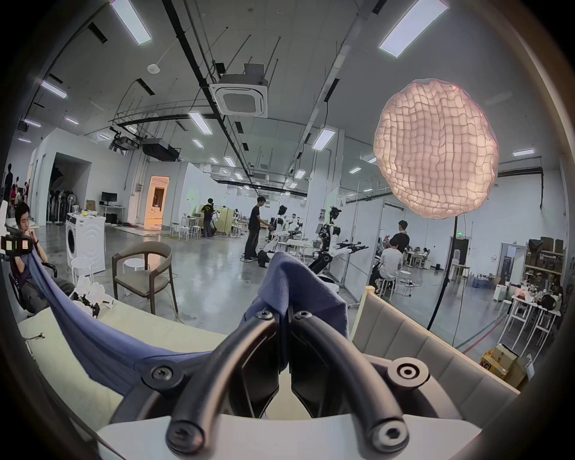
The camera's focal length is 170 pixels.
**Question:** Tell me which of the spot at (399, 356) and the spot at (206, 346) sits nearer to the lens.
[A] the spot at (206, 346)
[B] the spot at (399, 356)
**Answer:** [B] the spot at (399, 356)

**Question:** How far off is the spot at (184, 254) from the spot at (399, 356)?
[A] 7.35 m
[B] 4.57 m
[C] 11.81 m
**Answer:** [B] 4.57 m

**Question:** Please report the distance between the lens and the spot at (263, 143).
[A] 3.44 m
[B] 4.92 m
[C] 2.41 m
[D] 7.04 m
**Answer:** [D] 7.04 m

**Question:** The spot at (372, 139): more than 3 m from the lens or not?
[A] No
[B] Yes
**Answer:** [B] Yes

